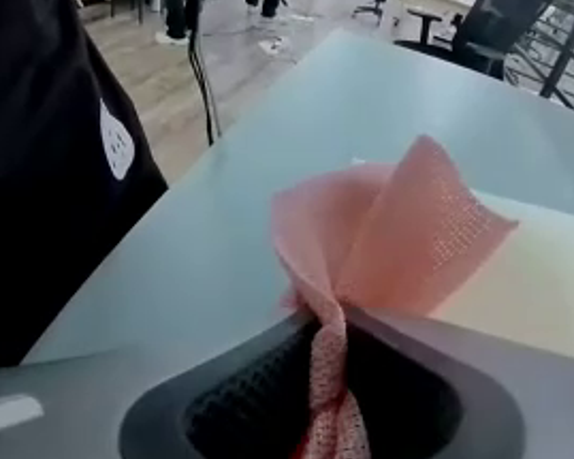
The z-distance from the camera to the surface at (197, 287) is 19 cm.
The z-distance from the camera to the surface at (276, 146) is 29 cm.
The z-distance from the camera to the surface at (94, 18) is 238 cm.
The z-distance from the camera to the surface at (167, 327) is 18 cm.
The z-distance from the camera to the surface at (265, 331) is 10 cm.
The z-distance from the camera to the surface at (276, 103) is 34 cm.
